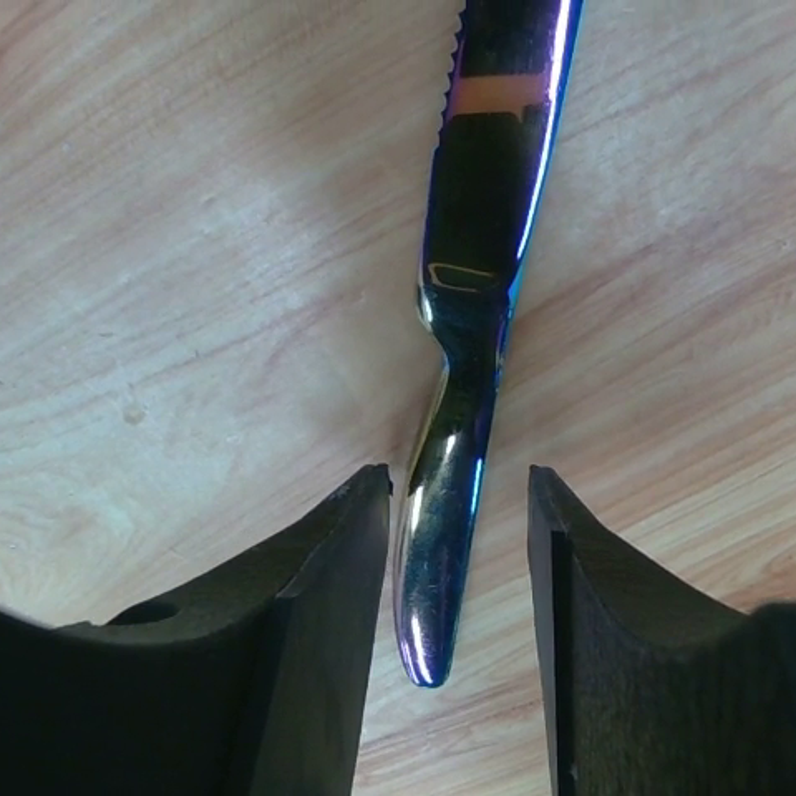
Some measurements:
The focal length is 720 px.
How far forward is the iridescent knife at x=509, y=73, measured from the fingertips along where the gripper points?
3.3 cm
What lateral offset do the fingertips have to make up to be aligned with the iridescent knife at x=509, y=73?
1.0 cm right
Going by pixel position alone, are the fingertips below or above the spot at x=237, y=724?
above
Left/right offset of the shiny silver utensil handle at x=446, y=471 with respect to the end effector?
0.2 cm left
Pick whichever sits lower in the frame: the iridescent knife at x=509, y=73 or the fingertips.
the fingertips
